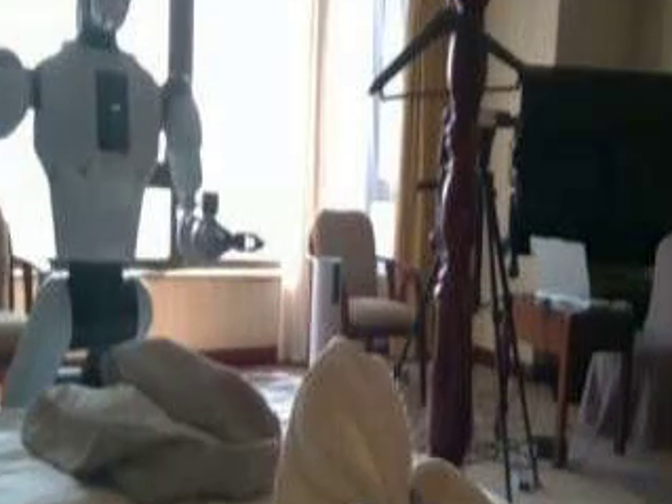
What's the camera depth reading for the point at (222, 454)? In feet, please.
3.5
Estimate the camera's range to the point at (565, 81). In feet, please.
14.5
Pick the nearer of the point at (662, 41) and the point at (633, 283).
point at (633, 283)
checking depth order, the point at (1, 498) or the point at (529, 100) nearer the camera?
point at (1, 498)
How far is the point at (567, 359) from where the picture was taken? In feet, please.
11.0
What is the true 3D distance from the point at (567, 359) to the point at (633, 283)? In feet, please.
4.1
